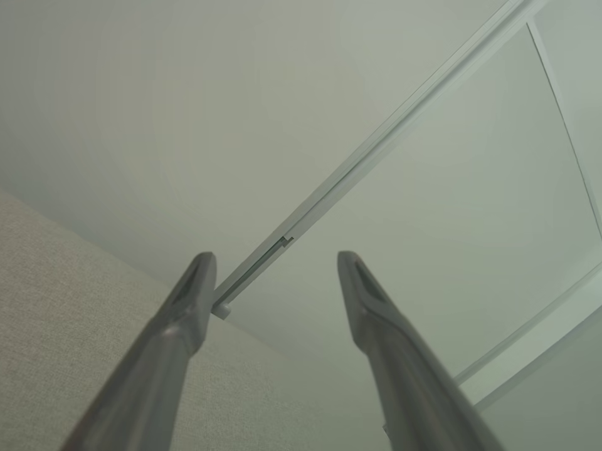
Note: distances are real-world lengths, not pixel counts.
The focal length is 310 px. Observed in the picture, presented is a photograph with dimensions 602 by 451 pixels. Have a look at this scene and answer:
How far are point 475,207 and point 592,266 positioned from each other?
690mm

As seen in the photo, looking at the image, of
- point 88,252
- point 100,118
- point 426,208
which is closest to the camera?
point 88,252

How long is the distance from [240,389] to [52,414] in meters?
0.23

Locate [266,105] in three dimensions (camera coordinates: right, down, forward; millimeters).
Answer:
(-72, -250, 647)

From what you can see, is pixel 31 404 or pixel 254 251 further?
pixel 254 251

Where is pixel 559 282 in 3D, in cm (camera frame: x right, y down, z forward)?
(96.6, 21.3, 116.3)

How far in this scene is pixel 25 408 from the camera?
191mm

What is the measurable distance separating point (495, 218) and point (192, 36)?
93.7cm

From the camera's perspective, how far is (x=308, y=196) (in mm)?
763

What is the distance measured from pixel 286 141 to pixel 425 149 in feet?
1.19

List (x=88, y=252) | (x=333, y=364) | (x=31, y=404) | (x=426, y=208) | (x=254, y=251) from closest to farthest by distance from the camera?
(x=31, y=404) → (x=88, y=252) → (x=254, y=251) → (x=426, y=208) → (x=333, y=364)

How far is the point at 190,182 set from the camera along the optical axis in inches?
26.20

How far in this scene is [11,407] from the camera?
0.603ft

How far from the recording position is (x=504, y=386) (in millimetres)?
1132

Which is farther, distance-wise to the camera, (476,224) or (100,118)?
(476,224)

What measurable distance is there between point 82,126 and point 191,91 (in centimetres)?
21.8

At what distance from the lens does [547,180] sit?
0.95m

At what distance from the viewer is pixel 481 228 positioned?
956 mm

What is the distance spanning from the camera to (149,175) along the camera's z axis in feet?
2.08

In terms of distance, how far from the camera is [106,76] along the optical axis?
1.783ft

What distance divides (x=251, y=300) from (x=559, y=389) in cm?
110.2

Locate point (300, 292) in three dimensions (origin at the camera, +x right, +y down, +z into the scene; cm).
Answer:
(0.1, 19.3, 88.6)
